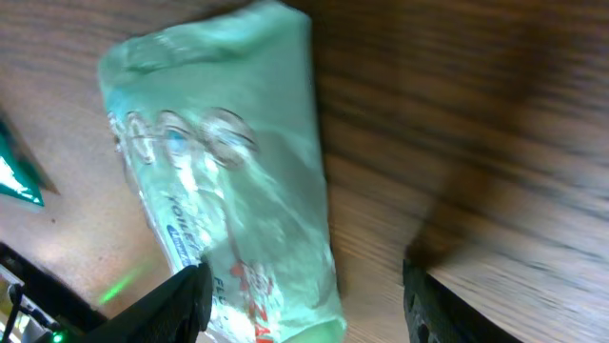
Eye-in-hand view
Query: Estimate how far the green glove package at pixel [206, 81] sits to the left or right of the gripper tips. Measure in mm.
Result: left: 23
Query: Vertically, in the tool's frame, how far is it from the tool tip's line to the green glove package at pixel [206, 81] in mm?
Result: up: 59
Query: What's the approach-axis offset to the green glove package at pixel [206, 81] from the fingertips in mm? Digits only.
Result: 6
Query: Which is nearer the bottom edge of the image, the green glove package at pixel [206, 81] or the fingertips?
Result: the fingertips
